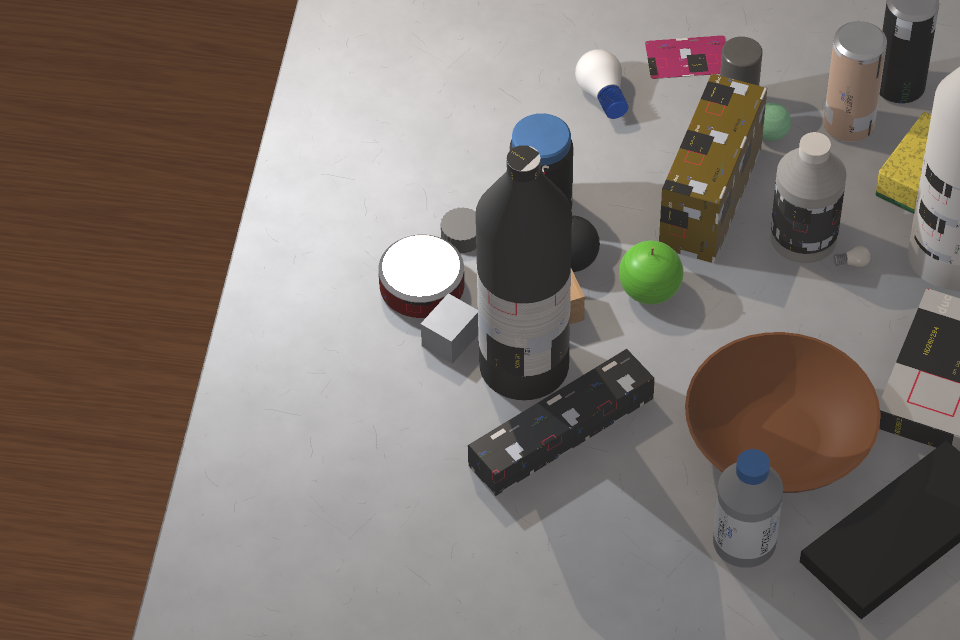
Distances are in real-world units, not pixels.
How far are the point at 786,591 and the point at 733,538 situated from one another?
0.073m

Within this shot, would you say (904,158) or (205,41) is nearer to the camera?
(904,158)

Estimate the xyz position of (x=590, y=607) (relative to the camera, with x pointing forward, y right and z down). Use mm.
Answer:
(2572, 102, 264)

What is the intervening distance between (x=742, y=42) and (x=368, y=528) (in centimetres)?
65.7

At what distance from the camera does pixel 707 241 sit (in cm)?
278.6

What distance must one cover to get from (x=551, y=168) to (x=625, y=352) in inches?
8.01

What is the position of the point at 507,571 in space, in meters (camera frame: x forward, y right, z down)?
(2.597, 0.026, 0.233)

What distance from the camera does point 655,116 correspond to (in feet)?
9.609

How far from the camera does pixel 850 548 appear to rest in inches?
101.64

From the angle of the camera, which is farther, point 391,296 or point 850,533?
point 391,296

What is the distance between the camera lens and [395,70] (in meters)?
2.973

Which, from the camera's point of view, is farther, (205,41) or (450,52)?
(205,41)

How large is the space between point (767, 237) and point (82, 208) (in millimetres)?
1515

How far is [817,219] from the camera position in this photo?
2754 millimetres

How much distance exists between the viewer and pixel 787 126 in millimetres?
2884

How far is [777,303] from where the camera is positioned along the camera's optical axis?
277.9cm

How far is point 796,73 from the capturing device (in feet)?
9.718
